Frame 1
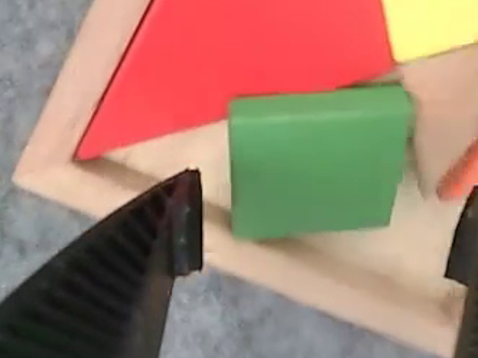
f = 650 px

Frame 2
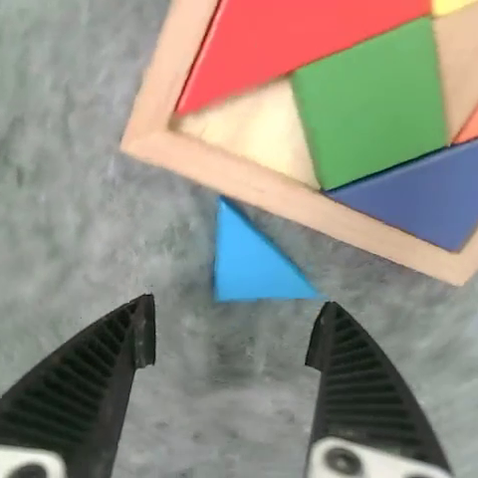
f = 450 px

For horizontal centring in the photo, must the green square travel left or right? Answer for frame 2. Left
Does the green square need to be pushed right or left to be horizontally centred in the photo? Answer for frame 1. Left
